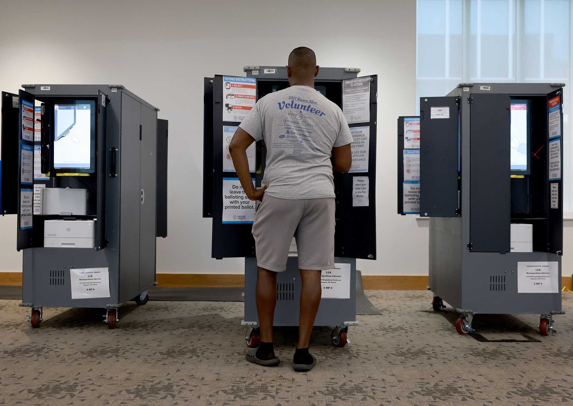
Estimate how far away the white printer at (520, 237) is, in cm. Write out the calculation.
Endpoints: (521, 223), (521, 252)
Real size ≈ 19.0 cm
Size in pixels = 252 - 223 = 29 px
Focal length ≈ 420 px
Depth = focal length * real size / size in pixels = 420 * 19.0 / 29 = 275.2 cm
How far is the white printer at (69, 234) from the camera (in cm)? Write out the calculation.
Endpoints: (43, 234), (94, 234)
Real size ≈ 34.2 cm
Size in pixels = 94 - 43 = 51 px
Depth = focal length * real size / size in pixels = 420 * 34.2 / 51 = 281.6 cm
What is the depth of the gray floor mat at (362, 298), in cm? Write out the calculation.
Endpoints: (359, 270), (359, 314)
Real size ≈ 38.2 cm
Size in pixels = 314 - 270 = 44 px
Depth = focal length * real size / size in pixels = 420 * 38.2 / 44 = 364.6 cm
